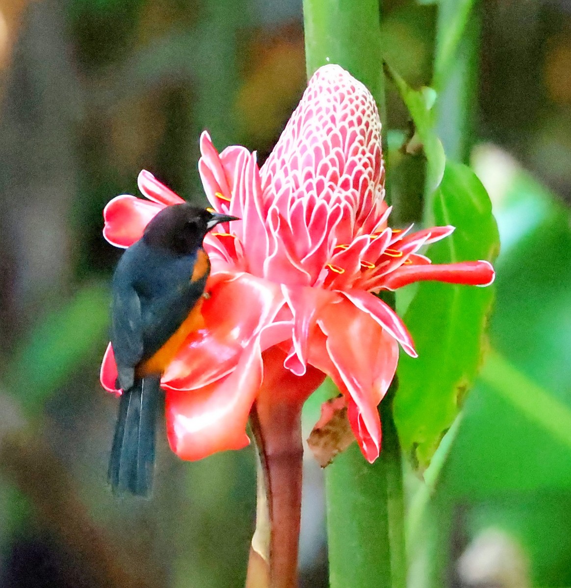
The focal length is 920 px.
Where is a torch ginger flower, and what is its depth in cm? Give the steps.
Pixel: (292, 273)
Opposite edges: (230, 447), (360, 85)
Span in pixels = √((360 − 230)² + (447 − 85)²) = 385 px
Physical span ≈ 22.9 cm
Distance = focal length × physical span / span in pixels = 920 × 22.9 / 385 = 54.7 cm
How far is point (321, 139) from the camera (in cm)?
55.7
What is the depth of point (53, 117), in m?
0.722
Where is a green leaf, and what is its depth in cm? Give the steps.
Pixel: (446, 319)
Opposite edges: (420, 462), (472, 173)
Span in pixels = √((472 − 420)² + (462 − 173)²) = 294 px
Physical span ≈ 22.2 cm
Distance = focal length × physical span / span in pixels = 920 × 22.2 / 294 = 69.5 cm
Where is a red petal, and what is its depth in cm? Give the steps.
Pixel: (356, 366)
Opposite edges: (341, 303), (377, 455)
Span in pixels = √((377 − 341)² + (455 − 303)²) = 156 px
Physical span ≈ 9.1 cm
Distance = focal length × physical span / span in pixels = 920 × 9.1 / 156 = 53.7 cm
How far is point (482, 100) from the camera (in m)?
0.703
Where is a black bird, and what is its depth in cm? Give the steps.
Pixel: (154, 330)
Opposite edges: (118, 490), (180, 205)
Span in pixels = √((180 − 118)² + (490 − 205)²) = 292 px
Physical span ≈ 17.5 cm
Distance = focal length × physical span / span in pixels = 920 × 17.5 / 292 = 55.1 cm
